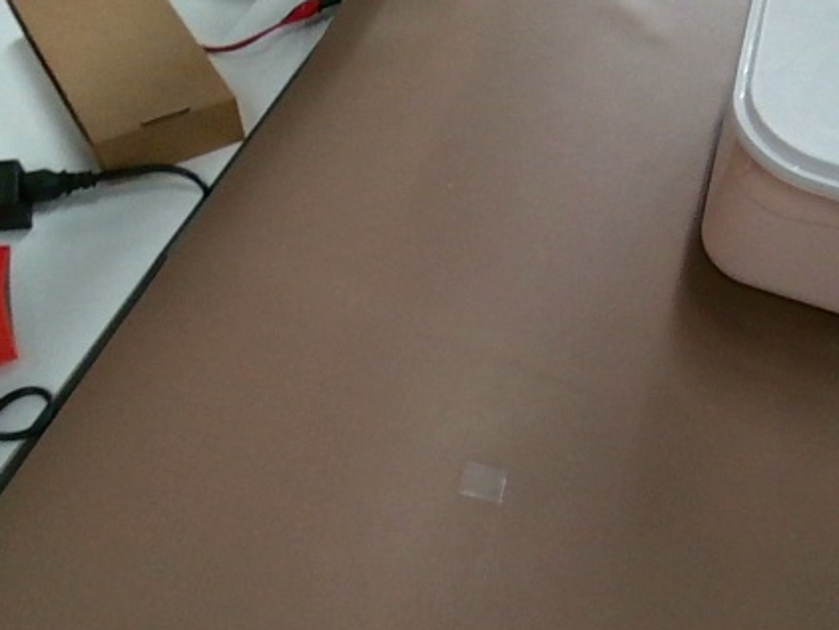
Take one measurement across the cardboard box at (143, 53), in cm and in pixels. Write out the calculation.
Real size: about 11.7 cm
Opposite edges: (63, 99), (187, 28)
Apparent size = sqrt((187 - 63)^2 + (99 - 28)^2) = 143 px
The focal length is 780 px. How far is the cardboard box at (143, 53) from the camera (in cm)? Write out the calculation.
Depth = focal length * real size / apparent size = 780 * 11.7 / 143 = 63.8 cm
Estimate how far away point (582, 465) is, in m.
0.535
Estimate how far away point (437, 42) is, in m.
0.725
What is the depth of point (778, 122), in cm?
48.2
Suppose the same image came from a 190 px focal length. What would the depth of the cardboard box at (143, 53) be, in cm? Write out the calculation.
Depth = focal length * real size / apparent size = 190 * 11.7 / 143 = 15.5 cm
